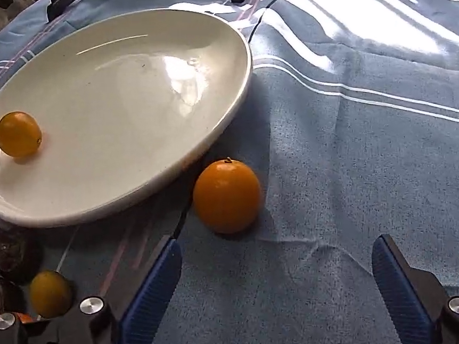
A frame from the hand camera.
Q1. Would the similar orange fruit near (227, 190) make it through a 20 mm-wide passage? Reply YES or NO.
A1. NO

Q2. If you stretched a string from the similar orange fruit near (227, 190) straight to the white plate near (132, 97), how long would it be?
A2. ~153 mm

Q3. distance camera the white plate near (132, 97)
A3. ~255 mm

